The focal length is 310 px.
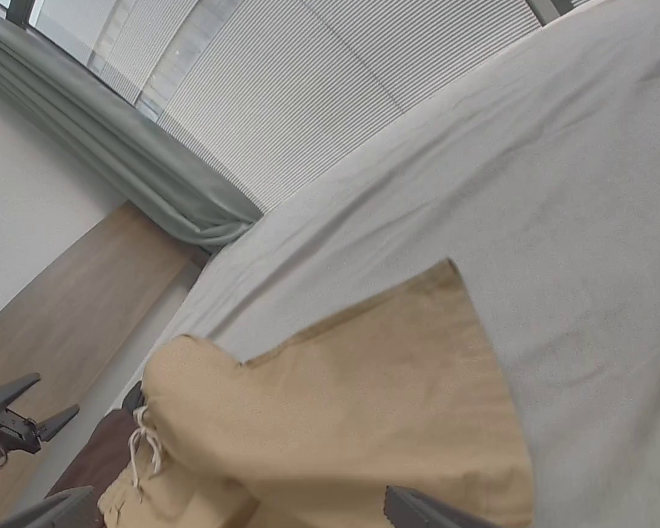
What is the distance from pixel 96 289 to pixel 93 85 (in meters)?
0.85

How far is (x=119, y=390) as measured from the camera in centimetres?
82.1

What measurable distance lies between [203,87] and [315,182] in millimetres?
607

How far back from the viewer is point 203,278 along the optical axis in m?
1.18

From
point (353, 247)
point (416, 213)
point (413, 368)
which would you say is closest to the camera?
point (413, 368)

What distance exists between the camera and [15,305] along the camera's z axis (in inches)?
25.95

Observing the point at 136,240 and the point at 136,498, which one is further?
the point at 136,240

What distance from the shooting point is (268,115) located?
1179mm

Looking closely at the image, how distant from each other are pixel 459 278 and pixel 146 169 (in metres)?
1.26

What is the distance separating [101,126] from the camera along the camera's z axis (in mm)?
1037

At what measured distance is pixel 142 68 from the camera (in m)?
1.09

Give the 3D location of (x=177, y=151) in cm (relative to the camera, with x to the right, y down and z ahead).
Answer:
(-57.7, -47.4, 114.9)

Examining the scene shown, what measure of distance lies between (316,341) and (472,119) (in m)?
0.49

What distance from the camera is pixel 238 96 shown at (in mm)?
1147

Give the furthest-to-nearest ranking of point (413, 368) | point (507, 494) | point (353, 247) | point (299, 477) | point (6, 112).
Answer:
point (6, 112) → point (353, 247) → point (413, 368) → point (299, 477) → point (507, 494)

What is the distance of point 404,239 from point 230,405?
0.28 metres

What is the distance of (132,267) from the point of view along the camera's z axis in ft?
3.50

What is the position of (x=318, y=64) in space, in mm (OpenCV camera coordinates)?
(-6, -708, 1065)

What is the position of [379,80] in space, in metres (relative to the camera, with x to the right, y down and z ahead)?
(0.195, -0.637, 1.076)

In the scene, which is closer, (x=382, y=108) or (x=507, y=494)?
(x=507, y=494)

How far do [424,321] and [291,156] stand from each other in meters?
1.13

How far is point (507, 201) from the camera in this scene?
1.031 feet

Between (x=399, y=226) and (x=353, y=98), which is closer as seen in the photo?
(x=399, y=226)
